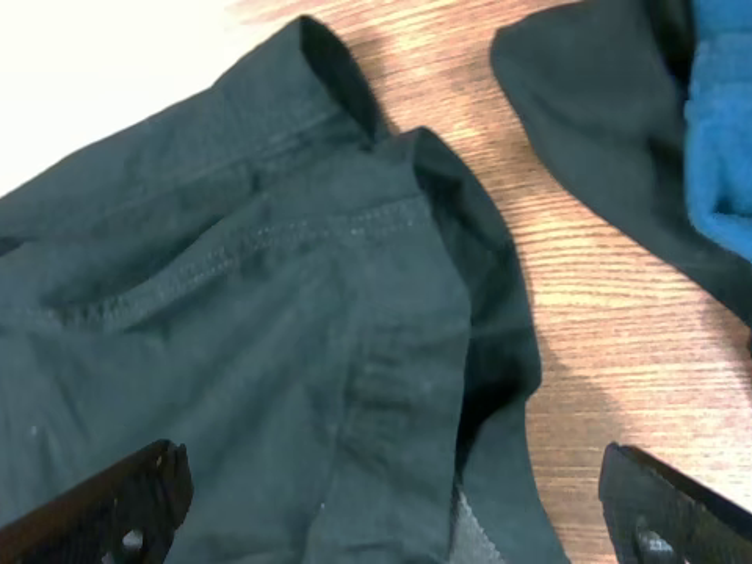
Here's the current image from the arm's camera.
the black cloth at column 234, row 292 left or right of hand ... left
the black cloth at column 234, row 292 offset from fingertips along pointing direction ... 14.8 centimeters
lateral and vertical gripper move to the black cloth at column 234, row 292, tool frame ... 7.8 centimeters left; 3.6 centimeters down
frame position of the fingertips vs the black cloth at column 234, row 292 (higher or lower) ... lower
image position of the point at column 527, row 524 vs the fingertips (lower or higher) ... lower
